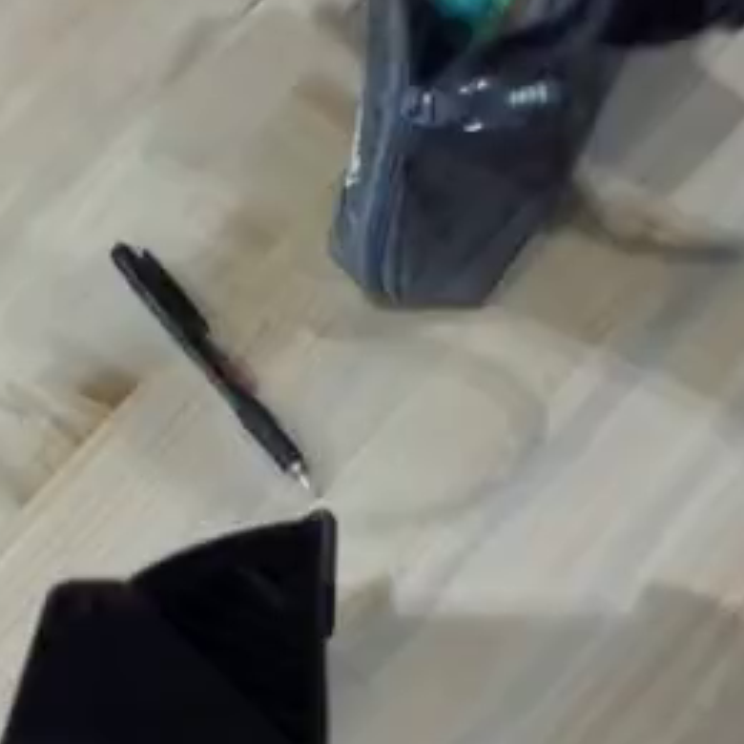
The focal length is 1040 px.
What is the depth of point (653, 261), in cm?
44.3
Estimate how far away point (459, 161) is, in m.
0.383
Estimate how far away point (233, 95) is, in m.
0.471
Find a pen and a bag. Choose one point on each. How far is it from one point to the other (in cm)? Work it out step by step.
Pen: at (207, 359), depth ≈ 44.7 cm
Bag: at (473, 138), depth ≈ 38.2 cm
Offset across the image ≈ 12.9 cm
Depth offset = 44.7 − 38.2 = 6.5 cm
Distance = √(offset across the image² + depth offset²) = √(12.9² + 6.5²) = 14.4 cm
